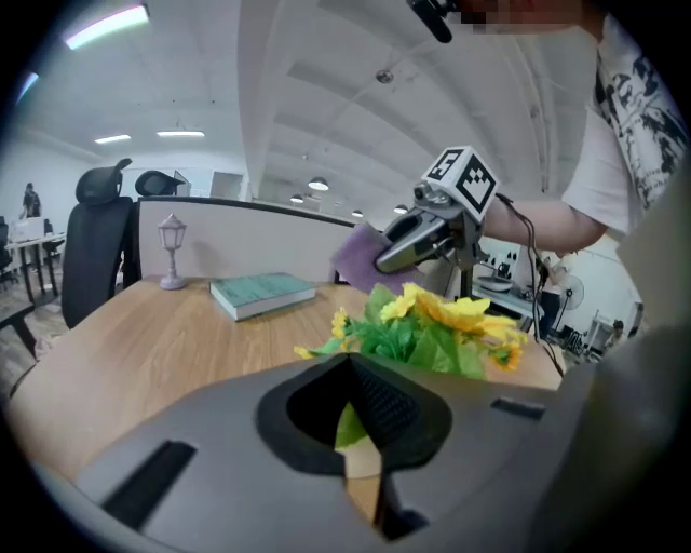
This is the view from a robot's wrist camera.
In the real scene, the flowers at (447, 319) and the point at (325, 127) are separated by 14.6 feet, point to point.
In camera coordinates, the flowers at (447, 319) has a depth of 0.3 feet.
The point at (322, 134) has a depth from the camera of 10.4 feet.
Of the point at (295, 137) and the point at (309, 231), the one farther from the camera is the point at (295, 137).
